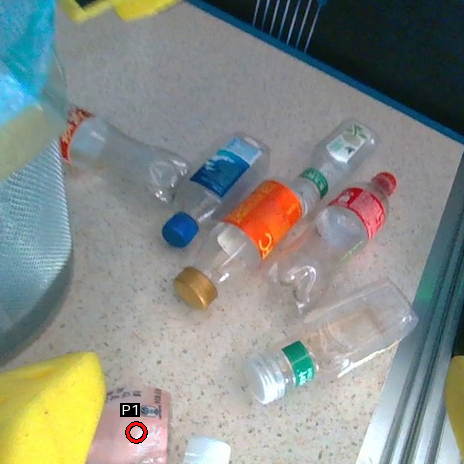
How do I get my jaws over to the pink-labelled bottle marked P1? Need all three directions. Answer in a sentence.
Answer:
3.5 inches to the left, 6.6 inches down and 4.2 inches forward to get there.
